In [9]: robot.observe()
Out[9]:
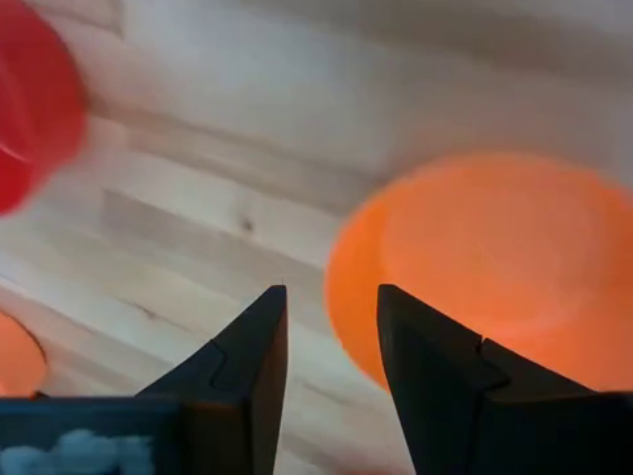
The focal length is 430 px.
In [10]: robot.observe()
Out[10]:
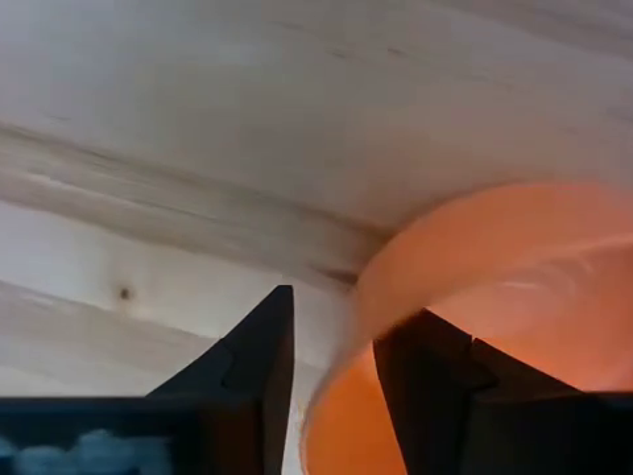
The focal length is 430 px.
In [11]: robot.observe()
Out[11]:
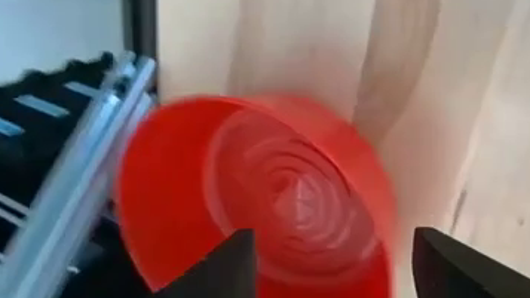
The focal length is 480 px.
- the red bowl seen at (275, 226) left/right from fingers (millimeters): left: 23
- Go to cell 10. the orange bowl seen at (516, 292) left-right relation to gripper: right
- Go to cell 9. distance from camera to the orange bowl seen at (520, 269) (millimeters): 180
